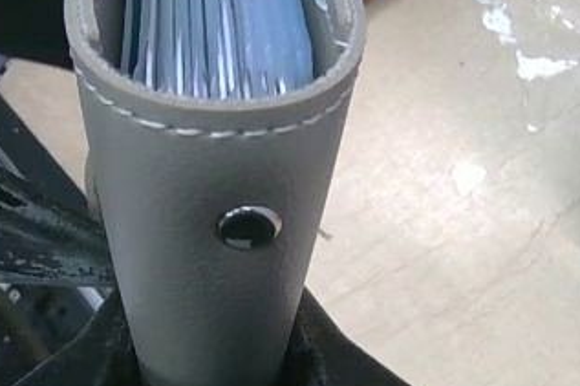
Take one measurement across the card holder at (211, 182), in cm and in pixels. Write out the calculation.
Physical size ≈ 2.7 cm
Edge pixels: (97, 203), (331, 170)
Apparent size = √((331 - 97)² + (203 - 170)²) = 236 px
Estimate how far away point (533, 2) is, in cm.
40.0
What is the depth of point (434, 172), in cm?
41.0
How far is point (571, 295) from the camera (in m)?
0.367
